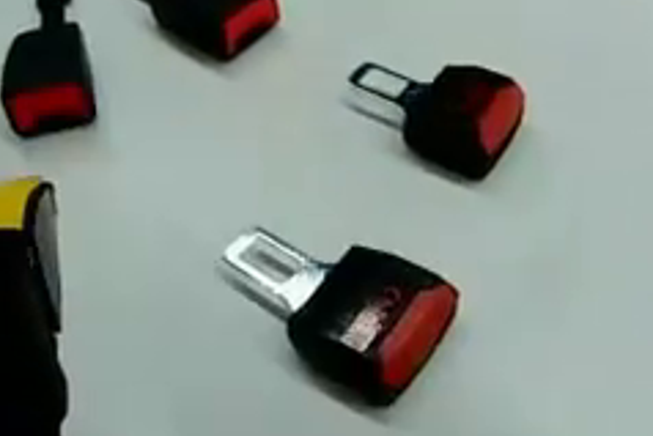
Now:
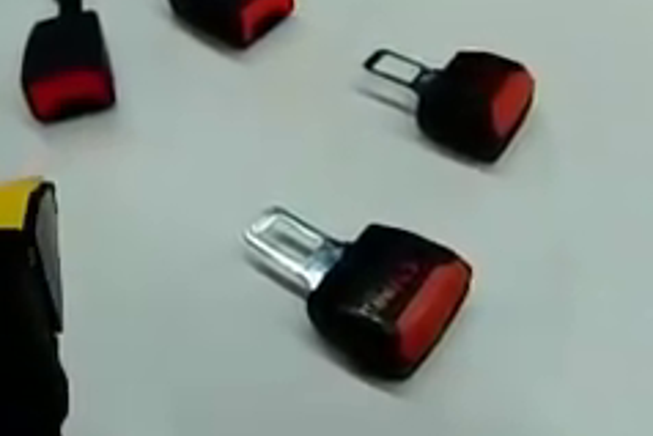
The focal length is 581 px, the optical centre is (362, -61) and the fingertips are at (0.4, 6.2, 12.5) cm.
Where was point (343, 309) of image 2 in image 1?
[324, 334]
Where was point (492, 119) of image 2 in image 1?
[480, 136]
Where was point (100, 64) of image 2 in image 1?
[81, 77]
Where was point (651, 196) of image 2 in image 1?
[644, 208]
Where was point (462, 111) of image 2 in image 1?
[449, 127]
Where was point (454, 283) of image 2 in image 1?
[439, 308]
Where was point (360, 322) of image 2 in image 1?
[342, 348]
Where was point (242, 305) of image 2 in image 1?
[224, 326]
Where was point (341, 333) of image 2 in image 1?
[323, 358]
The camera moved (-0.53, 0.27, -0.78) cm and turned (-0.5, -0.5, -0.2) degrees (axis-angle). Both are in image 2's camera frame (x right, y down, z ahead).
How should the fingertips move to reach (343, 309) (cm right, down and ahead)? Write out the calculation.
Match in image 1: (324, 334)
Lens distortion: too large to triangulate
Estimated depth ≈ 17.4 cm
Right of the camera ≈ -0.7 cm
Down from the camera ≈ 13.0 cm
From the fingertips = (right, down, depth) − fingertips = (-0.7, 13.0, 17.4) − (0.4, 6.2, 12.5) = (-1.1, 6.8, 4.9) cm
Between the fingers? no
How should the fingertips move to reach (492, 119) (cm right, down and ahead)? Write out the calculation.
Match in image 1: (480, 136)
Lens distortion: too large to triangulate
Estimated depth ≈ 26.0 cm
Right of the camera ≈ 6.1 cm
Down from the camera ≈ 8.5 cm
From the fingertips = (right, down, depth) − fingertips = (6.1, 8.5, 26.0) − (0.4, 6.2, 12.5) = (5.7, 2.3, 13.5) cm
Between the fingers? no
